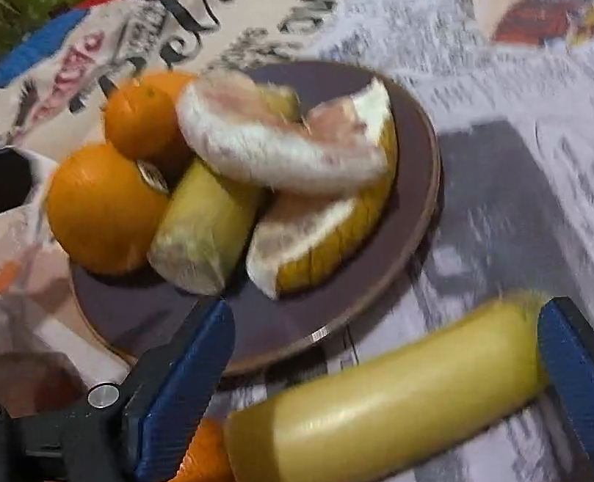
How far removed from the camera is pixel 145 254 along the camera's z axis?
0.20 metres

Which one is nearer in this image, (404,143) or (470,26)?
(404,143)

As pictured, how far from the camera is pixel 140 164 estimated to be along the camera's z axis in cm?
18.6

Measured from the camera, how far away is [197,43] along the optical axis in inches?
15.38

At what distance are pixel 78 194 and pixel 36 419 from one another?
0.12 meters

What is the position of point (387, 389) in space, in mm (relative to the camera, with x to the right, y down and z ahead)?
(25, 44, 126)

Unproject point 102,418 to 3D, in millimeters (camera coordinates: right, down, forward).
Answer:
(-37, 33, 75)

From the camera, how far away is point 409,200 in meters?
0.18

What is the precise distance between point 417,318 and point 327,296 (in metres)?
0.03

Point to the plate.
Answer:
(396, 231)

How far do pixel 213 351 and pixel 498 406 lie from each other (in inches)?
3.30

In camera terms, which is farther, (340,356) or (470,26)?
(470,26)

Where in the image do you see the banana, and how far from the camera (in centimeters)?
(388,410), 12.3 centimeters

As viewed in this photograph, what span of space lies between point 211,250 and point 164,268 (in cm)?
2.6

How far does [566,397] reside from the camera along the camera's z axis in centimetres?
8.5

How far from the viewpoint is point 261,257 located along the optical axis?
18.1cm

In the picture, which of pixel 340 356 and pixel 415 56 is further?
pixel 415 56

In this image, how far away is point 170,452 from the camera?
0.264ft

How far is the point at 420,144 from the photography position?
19.2 cm
